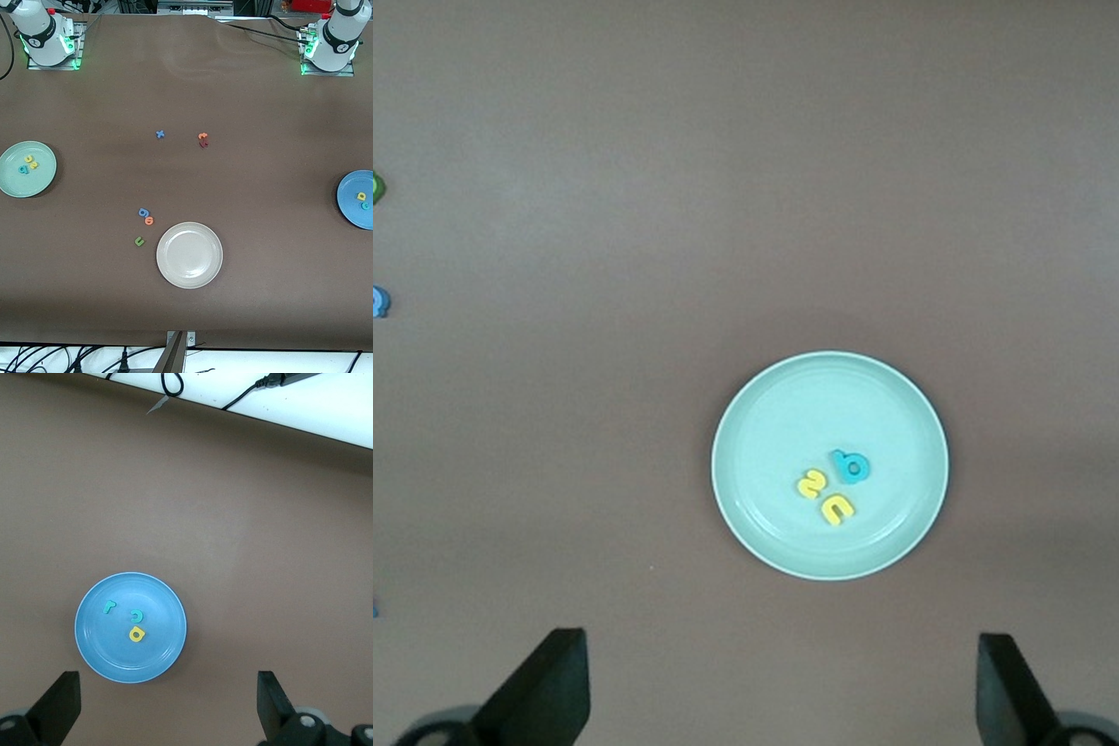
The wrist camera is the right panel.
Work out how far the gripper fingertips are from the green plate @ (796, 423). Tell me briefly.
40.8 centimeters, roughly.
